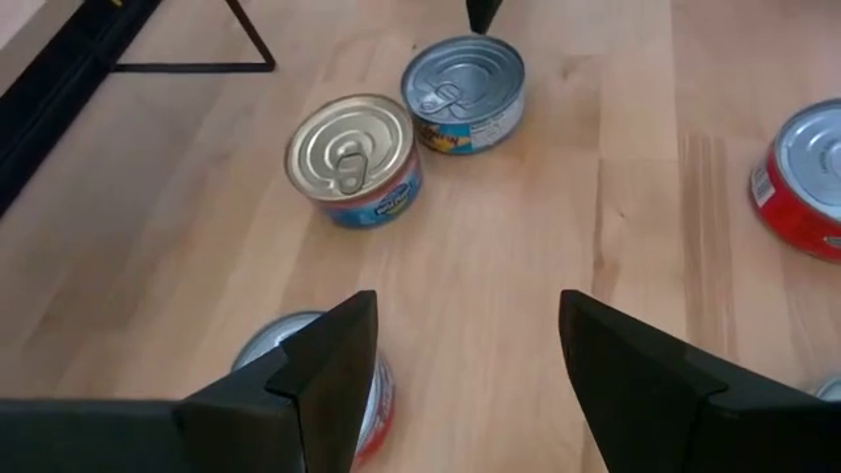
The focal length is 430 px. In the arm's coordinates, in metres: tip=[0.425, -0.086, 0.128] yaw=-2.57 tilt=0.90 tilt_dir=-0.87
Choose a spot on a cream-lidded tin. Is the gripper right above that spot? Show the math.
Cream-lidded tin: at (352, 158)
Spot straight below the gripper: (484, 407)
Gap right in the picture: about -0.071 m
Gap up in the picture: about 0.143 m
Picture right, in the arm's axes = (cos(yaw), sin(yaw)) = (cos(-2.57), sin(-2.57)) = (-0.841, -0.541)
Picture up, in the arm's axes = (-sin(yaw), cos(yaw)) = (0.541, -0.841)
Move = gap right * picture right + gap up * picture up = -0.071 * (-0.841, -0.541) + 0.143 * (0.541, -0.841) = (0.137, -0.082) m
New position = tip + move = (0.425, -0.086) + (0.137, -0.082) = (0.562, -0.168) m
Distance to move = sqrt(0.137^2 + (-0.082)^2) = 0.160 m
Lined up (within 0.02 m)? 0.160 >= 0.02, so no
